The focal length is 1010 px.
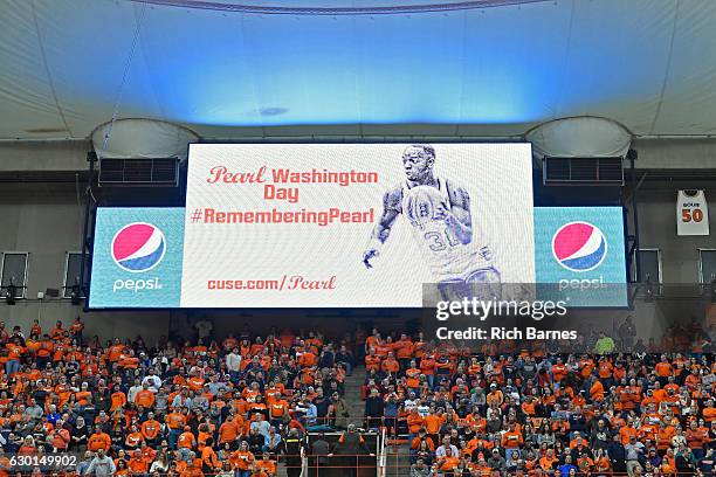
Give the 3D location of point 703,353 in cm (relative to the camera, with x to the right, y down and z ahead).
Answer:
(962, 321, 2816)

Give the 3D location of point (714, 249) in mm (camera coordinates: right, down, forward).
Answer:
(11234, 350, 31906)

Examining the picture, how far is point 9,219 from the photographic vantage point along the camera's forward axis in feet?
109

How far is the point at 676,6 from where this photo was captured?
1067 inches

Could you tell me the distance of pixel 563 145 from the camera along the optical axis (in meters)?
29.7

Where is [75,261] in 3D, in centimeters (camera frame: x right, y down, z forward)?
(-914, 74, 3275)

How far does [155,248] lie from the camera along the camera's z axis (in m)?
29.2

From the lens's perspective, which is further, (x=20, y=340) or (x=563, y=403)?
(x=20, y=340)

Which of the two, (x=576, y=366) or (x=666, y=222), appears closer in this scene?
(x=576, y=366)

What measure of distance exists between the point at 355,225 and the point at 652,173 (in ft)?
31.5

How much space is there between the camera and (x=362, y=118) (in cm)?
3041

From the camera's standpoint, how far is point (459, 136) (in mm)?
31188

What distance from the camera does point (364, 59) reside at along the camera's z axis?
28469 mm

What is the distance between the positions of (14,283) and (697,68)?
2190 centimetres

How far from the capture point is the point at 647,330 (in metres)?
30.4

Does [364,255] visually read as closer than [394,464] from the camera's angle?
No

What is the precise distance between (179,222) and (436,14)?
9.45 meters

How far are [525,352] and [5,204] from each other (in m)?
17.8

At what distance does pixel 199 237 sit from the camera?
29.0 meters

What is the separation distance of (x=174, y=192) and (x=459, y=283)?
29.7 ft

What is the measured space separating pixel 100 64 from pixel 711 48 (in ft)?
55.9
